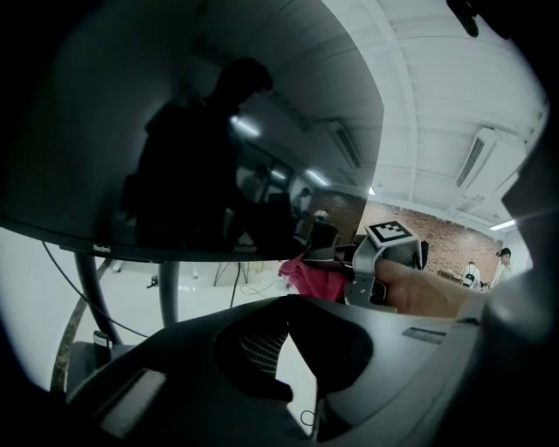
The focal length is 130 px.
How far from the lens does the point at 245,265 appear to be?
1754 millimetres

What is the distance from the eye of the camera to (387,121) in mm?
1343

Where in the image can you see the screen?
(191, 157)

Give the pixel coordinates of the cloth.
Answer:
(310, 276)

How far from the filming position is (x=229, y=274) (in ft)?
5.067

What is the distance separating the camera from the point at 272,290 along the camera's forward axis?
67.63 inches

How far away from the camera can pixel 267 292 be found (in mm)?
1629

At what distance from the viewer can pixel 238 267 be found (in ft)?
5.253

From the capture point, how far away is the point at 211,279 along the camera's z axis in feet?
4.634
